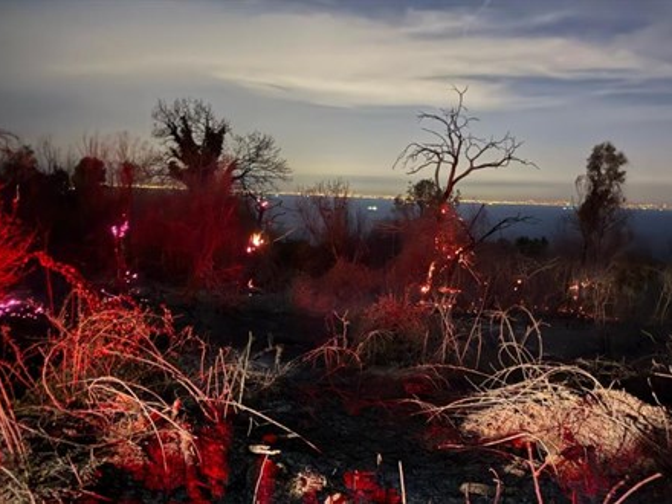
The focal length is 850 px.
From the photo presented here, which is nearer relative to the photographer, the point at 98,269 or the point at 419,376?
the point at 419,376

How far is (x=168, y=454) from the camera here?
243 inches

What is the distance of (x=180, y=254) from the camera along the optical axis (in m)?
25.7

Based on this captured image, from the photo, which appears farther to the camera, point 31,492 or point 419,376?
point 419,376

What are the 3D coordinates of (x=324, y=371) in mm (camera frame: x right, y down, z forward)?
(-146, 1560, 11049)

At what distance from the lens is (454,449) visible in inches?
283

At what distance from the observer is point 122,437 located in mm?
6056

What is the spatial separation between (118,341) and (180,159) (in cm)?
2983

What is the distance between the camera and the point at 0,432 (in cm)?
581

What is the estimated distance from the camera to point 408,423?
8103 millimetres

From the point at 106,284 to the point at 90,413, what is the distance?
13.9 metres

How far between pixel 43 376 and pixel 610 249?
28.9 meters

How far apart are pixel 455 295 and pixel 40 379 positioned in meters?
11.8

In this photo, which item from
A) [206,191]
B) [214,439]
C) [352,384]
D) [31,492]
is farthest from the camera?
[206,191]

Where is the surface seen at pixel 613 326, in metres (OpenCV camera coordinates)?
(6.47, 1.73, 19.36)

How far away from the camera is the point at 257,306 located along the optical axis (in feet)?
69.9

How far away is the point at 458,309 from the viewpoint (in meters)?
18.9

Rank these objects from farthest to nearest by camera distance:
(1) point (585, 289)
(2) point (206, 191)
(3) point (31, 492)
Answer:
(2) point (206, 191) → (1) point (585, 289) → (3) point (31, 492)

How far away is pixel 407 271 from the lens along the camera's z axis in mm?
21051

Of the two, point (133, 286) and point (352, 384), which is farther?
point (133, 286)

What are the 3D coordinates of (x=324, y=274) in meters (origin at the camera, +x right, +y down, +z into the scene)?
(-0.33, 0.65, 24.83)

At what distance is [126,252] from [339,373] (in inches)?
633

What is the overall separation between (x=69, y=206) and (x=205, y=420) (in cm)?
2159
